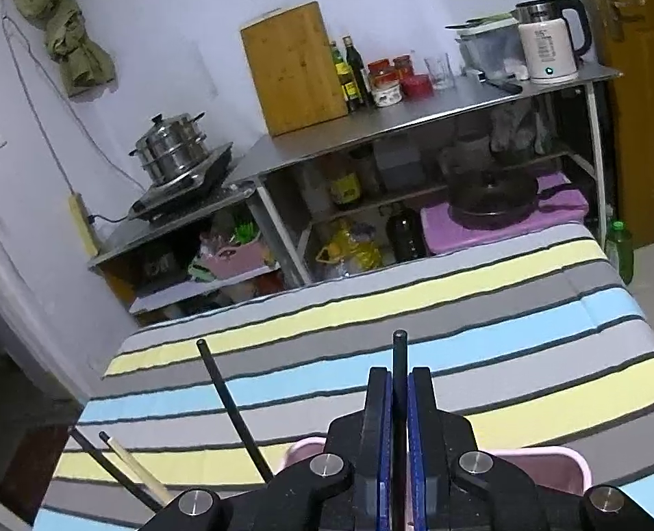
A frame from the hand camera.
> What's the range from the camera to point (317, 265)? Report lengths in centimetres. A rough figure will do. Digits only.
150
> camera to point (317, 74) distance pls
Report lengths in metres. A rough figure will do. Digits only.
1.38
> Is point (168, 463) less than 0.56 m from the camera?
yes
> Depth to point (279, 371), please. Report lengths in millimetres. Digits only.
482
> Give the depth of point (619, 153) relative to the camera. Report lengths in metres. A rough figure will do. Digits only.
1.10
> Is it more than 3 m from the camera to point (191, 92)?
no
